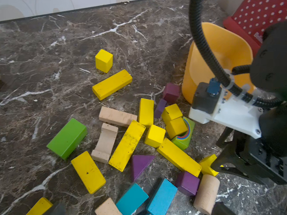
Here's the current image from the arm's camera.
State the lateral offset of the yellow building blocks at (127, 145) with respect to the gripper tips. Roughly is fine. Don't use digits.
two centimetres left
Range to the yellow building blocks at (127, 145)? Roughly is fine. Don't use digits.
twenty-seven centimetres
